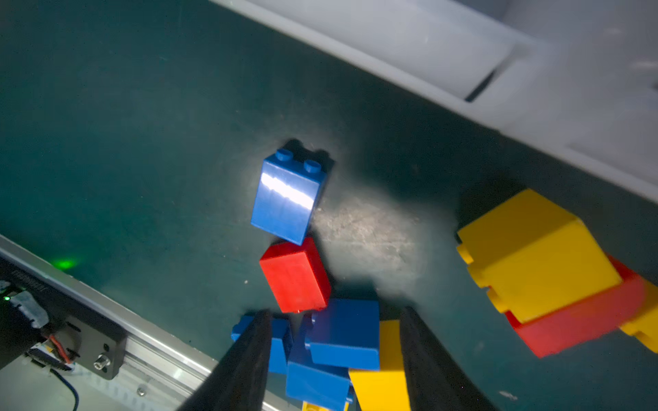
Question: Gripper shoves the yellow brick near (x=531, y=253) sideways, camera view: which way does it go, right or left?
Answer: Right

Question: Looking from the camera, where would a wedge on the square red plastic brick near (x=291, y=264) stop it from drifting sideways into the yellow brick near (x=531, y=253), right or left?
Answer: Right

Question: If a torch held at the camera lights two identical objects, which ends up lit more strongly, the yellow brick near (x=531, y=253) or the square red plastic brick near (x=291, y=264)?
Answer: The yellow brick

